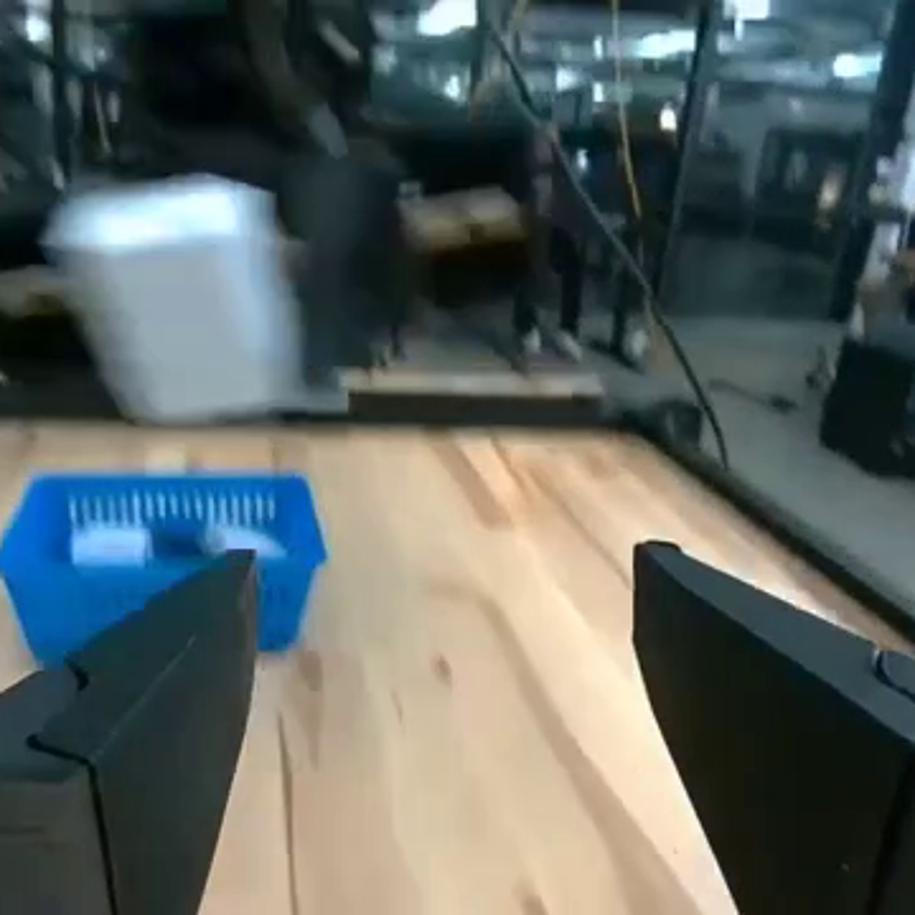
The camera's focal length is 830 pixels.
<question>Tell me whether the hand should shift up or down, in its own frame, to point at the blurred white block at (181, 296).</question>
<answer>up</answer>
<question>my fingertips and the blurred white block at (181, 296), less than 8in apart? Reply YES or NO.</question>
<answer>YES</answer>
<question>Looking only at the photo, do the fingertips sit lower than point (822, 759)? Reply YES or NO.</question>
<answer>NO</answer>
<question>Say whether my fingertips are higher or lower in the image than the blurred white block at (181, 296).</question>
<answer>lower</answer>
